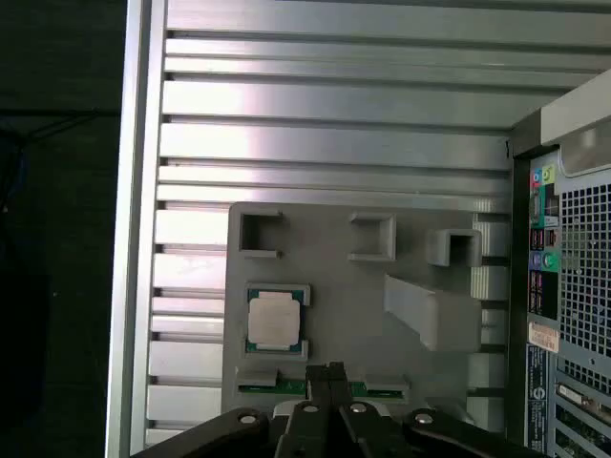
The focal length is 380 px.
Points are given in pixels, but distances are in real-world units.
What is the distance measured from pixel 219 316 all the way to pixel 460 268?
0.727 ft

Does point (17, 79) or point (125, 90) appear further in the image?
point (17, 79)

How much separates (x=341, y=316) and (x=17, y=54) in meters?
1.44

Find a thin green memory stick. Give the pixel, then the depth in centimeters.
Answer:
(286, 388), 32.5 centimeters

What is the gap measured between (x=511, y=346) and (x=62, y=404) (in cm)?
134.5

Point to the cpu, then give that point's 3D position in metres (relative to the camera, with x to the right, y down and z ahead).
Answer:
(276,320), at (-0.023, 0.074, 0.321)

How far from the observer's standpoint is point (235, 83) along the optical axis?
0.35 m

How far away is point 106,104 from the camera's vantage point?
1.20m

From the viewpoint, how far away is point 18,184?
1.16m

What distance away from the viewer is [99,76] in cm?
120.1

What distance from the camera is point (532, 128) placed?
0.30m

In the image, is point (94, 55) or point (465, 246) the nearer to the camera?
point (465, 246)

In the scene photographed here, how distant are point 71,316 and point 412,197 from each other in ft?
4.01

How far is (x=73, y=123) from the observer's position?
3.732ft

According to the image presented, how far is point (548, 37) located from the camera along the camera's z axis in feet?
1.14

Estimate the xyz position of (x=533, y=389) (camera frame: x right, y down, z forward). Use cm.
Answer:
(19.7, 13.5, 32.2)

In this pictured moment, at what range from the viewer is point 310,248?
1.108 ft

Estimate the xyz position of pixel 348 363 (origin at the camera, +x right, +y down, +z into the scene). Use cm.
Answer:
(4.0, 11.5, 33.5)
